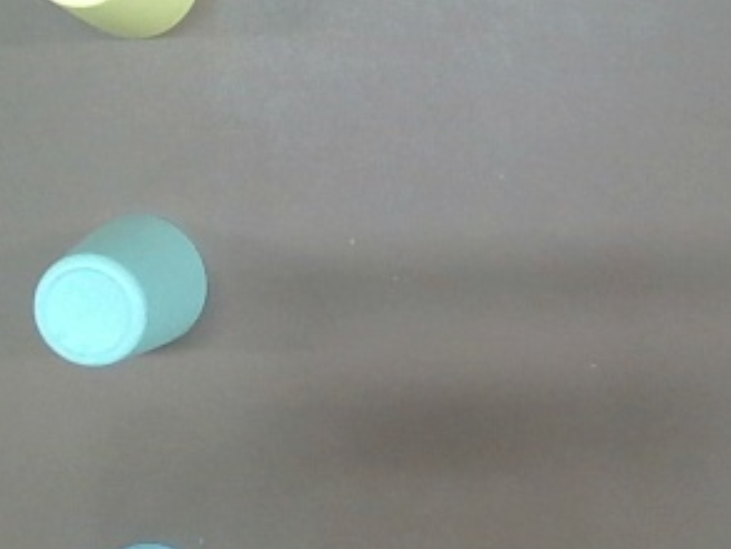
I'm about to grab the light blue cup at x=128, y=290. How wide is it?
6.4 centimeters
